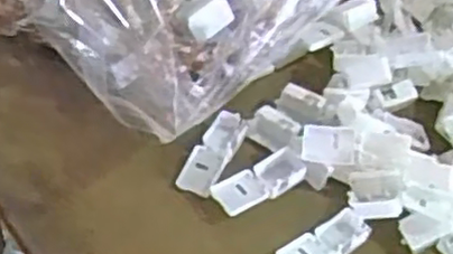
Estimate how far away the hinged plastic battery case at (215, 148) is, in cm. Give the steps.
Endpoints: (237, 113), (188, 192)
Real size ≈ 5.1 cm
Size in the image = √((237 - 188)² + (192 - 113)²) = 93 px
Focal length ≈ 750 px
Depth = focal length · real size / size in the image = 750 · 5.1 / 93 = 41.1 cm
